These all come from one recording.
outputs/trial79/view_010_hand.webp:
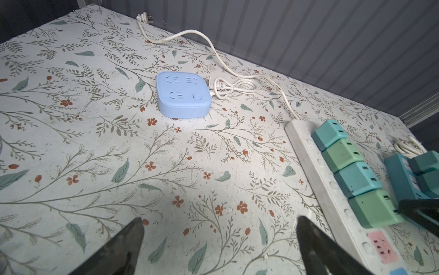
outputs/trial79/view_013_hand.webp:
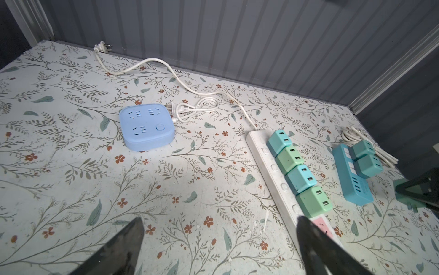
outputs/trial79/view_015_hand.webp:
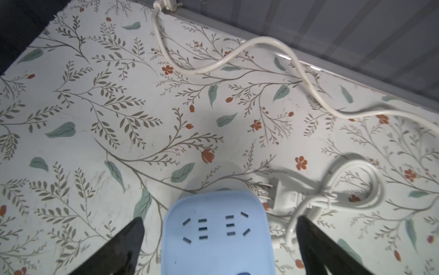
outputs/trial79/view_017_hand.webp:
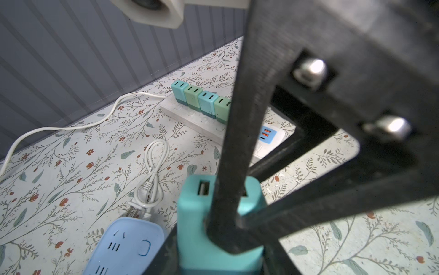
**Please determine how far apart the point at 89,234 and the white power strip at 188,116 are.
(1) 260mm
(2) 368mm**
(1)

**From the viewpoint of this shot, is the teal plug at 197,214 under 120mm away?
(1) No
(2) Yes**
(2)

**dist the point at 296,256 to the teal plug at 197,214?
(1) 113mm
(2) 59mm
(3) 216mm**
(3)

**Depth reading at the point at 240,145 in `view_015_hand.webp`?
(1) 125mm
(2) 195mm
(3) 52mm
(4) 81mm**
(2)

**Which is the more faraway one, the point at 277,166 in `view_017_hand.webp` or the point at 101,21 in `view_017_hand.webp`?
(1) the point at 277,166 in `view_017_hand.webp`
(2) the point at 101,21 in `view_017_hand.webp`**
(2)

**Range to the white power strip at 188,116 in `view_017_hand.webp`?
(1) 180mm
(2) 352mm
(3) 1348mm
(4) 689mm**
(2)

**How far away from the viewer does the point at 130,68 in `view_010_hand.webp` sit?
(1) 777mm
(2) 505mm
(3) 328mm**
(3)

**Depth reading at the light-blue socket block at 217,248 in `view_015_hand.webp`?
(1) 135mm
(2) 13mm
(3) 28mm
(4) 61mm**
(1)

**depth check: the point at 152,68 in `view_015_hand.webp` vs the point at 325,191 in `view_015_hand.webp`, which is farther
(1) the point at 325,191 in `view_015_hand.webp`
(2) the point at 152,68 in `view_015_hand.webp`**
(2)

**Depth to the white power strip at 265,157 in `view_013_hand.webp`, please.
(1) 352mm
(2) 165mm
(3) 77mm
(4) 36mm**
(1)

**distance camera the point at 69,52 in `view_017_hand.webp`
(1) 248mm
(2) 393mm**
(2)

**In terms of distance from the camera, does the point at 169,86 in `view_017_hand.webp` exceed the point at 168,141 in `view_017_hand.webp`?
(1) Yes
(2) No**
(1)

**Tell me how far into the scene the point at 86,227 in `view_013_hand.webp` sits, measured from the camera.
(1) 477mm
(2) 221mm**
(2)

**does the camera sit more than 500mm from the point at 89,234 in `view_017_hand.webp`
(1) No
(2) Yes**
(1)

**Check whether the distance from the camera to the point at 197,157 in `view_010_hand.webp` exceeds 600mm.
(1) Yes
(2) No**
(2)

